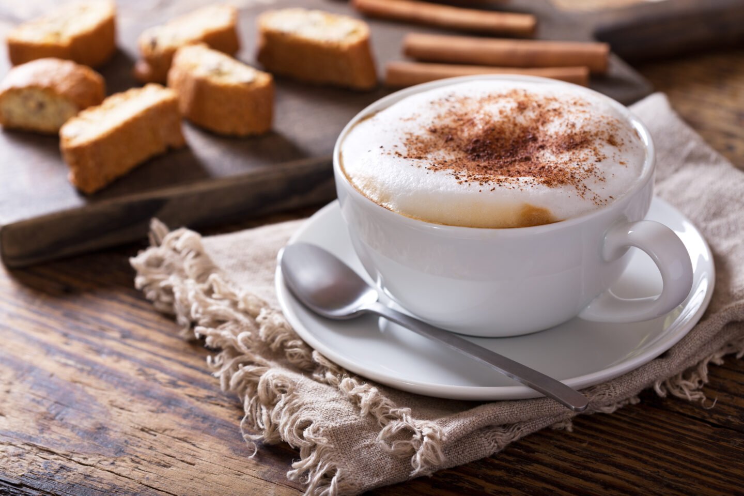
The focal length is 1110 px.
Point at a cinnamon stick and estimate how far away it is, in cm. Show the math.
Location: (454, 71)
Edge pixels: (386, 72), (588, 72)
Size in pixels = 588 - 386 = 202 px
True size ≈ 9.7 cm
Depth = focal length * true size / size in pixels = 1110 * 9.7 / 202 = 53.3 cm
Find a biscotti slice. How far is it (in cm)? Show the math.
Location: (121, 135)
Edge pixels: (68, 164), (177, 102)
Size in pixels = sqrt((177 - 68)^2 + (164 - 102)^2) = 125 px
True size ≈ 5.3 cm
Depth = focal length * true size / size in pixels = 1110 * 5.3 / 125 = 47.1 cm
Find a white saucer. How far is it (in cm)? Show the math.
Location: (538, 350)
Edge pixels: (300, 335), (701, 314)
Size in pixels = sqrt((701 - 300)^2 + (335 - 314)^2) = 402 px
True size ≈ 12.8 cm
Depth = focal length * true size / size in pixels = 1110 * 12.8 / 402 = 35.3 cm
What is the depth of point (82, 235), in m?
0.439
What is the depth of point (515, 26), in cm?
57.2
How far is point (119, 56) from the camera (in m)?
0.577
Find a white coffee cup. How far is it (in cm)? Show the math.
Location: (515, 257)
Edge pixels: (351, 238), (691, 268)
Size in pixels = sqrt((691 - 351)^2 + (268 - 238)^2) = 341 px
True size ≈ 10.3 cm
Depth = focal length * true size / size in pixels = 1110 * 10.3 / 341 = 33.5 cm
